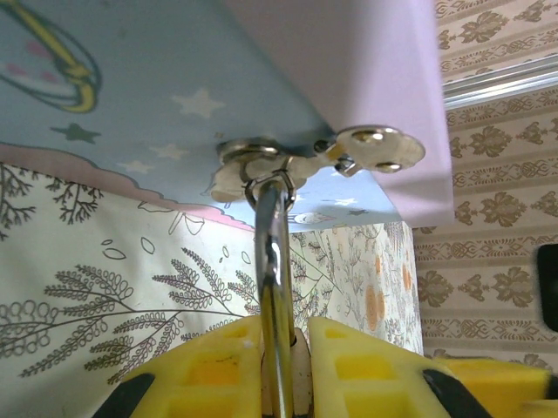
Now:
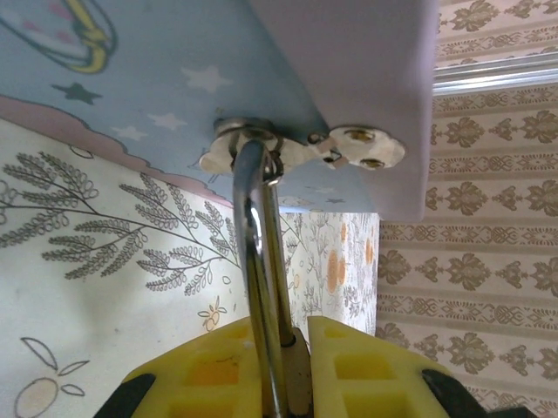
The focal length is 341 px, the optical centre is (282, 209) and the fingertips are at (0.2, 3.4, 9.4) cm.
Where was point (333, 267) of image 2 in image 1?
[371, 304]
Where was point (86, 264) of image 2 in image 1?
[127, 364]
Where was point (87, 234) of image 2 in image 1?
[126, 334]
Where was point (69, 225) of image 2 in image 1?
[108, 329]
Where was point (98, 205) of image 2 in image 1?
[134, 302]
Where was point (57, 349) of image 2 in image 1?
out of view
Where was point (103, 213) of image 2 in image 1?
[139, 309]
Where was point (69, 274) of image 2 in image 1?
[111, 379]
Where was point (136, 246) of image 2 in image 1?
[173, 333]
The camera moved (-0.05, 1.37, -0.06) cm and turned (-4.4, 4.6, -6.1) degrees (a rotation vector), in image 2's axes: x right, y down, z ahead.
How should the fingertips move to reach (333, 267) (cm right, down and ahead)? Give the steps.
In image 1: (371, 304)
Lens distortion: small, but the shift is too small to rely on once the turn is undone
Depth ~ 31.1 cm
Right of the camera = (x - centre x) * depth / focal length = (333 - 282) * 31.1 / 341 = 4.7 cm
Down from the camera = (y - centre y) * depth / focal length = (267 - 209) * 31.1 / 341 = 5.3 cm
From the fingertips = (right, down, depth) - fingertips = (4.7, 5.3, 31.1) - (0.2, 3.4, 9.4) = (4.5, 1.9, 21.7) cm
Between the fingers? no
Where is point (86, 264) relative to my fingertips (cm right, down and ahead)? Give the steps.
In image 1: (127, 364)
Lens distortion: small
Without the rotation = (127, 364) rotated by (4.4, -4.6, 6.1) degrees = (83, 320)
Parallax in y = 320 - 264 = 56 px
Pixels from centre = 320 - 209 = 111 px
Depth = (focal length * move down - pixels from centre * move ahead) / parallax = (341 * 1.37 - 111 * (-0.06)) / 56 = (467.17 - (-6.66)) / 56 = 473.83 / 56 = 8.5 cm
Right of the camera = (x - centre x) * depth / focal length = (86 - 282) * 8.5 / 341 = -4.9 cm
Down from the camera = (y - centre y) * depth / focal length = (264 - 209) * 8.5 / 341 = 1.4 cm
From the fingertips = (right, down, depth) - fingertips = (-4.9, 1.4, 8.5) - (0.2, 3.4, 9.4) = (-5.1, -2.0, -0.9) cm
Between the fingers? no
